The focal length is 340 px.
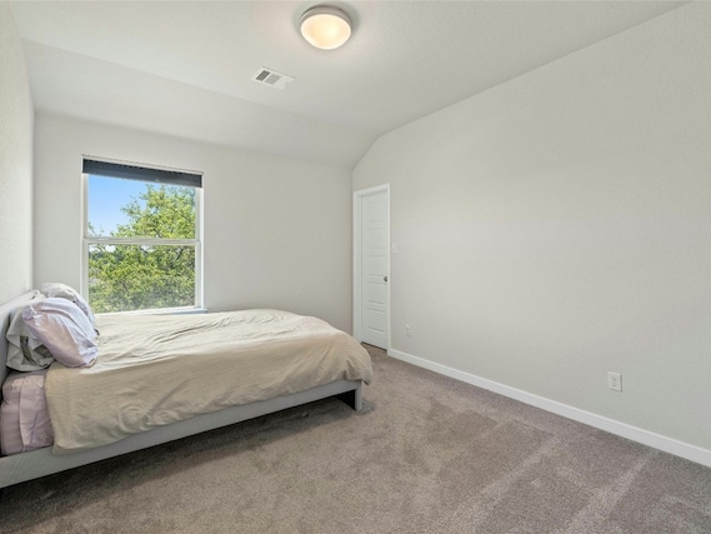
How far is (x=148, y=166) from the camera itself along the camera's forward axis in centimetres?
329

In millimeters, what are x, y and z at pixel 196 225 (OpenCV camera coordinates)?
(-1724, -447, 3627)

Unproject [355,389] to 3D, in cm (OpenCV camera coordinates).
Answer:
(0, 92, 254)

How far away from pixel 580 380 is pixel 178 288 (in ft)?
12.1

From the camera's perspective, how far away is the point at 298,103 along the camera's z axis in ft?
10.6

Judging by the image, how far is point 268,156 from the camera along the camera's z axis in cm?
398

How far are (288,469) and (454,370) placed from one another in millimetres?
1990

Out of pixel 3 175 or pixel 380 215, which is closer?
pixel 3 175

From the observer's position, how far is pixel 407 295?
382 cm

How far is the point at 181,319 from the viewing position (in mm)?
2888

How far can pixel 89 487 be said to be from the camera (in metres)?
1.67

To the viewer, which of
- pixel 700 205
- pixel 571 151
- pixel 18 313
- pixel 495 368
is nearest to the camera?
pixel 18 313

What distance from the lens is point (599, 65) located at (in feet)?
7.74

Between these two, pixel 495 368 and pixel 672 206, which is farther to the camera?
pixel 495 368

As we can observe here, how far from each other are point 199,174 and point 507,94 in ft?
10.0

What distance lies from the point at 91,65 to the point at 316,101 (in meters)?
1.76

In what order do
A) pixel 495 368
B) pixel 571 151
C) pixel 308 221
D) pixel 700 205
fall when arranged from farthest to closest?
1. pixel 308 221
2. pixel 495 368
3. pixel 571 151
4. pixel 700 205

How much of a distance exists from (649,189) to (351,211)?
10.3ft

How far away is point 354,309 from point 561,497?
126 inches

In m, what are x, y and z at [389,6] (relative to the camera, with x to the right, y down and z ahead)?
(0.19, -1.52, 1.99)

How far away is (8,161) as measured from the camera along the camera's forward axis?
181 cm

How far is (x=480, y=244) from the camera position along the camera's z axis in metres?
3.10
